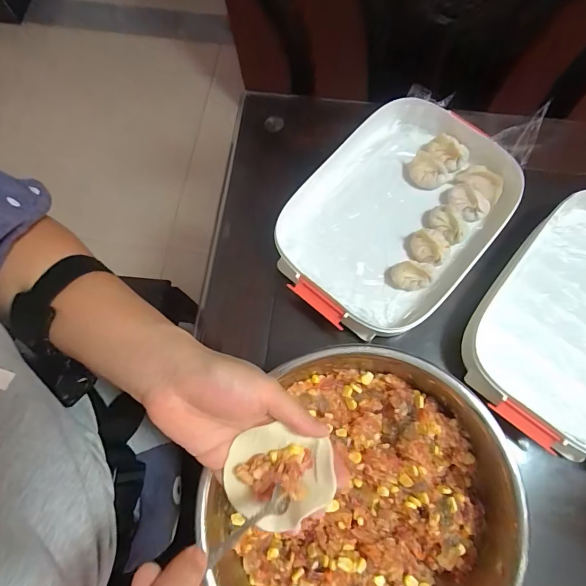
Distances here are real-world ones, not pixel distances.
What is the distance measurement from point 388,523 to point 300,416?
0.640 ft

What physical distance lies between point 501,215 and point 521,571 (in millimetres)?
370

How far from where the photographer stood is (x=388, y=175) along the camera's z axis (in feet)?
1.682

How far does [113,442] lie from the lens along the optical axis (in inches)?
13.24

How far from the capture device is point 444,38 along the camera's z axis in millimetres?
617

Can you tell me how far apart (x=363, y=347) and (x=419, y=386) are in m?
0.079

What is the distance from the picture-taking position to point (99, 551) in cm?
26.8

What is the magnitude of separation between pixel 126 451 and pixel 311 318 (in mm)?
255

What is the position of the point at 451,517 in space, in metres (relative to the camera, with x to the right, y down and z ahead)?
(0.149, 0.212, 0.330)

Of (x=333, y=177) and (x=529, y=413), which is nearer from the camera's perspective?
(x=529, y=413)

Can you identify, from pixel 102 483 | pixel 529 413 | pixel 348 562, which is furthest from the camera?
pixel 529 413

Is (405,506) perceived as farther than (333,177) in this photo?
No

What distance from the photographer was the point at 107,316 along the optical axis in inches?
10.71

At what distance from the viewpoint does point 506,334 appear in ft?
1.397

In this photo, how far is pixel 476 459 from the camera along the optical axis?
1.125 ft

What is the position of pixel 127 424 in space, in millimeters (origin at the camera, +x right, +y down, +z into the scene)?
(-154, 124, 354)

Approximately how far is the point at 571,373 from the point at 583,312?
80mm

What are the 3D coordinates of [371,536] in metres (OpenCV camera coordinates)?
(0.075, 0.233, 0.339)

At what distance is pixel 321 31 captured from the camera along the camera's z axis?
71.4 cm

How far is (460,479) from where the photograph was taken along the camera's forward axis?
35.9 centimetres

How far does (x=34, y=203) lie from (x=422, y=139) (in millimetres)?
458

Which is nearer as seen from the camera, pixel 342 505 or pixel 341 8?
pixel 342 505

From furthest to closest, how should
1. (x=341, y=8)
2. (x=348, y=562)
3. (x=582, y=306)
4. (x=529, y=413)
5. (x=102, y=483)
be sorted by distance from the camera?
(x=341, y=8) → (x=582, y=306) → (x=529, y=413) → (x=348, y=562) → (x=102, y=483)
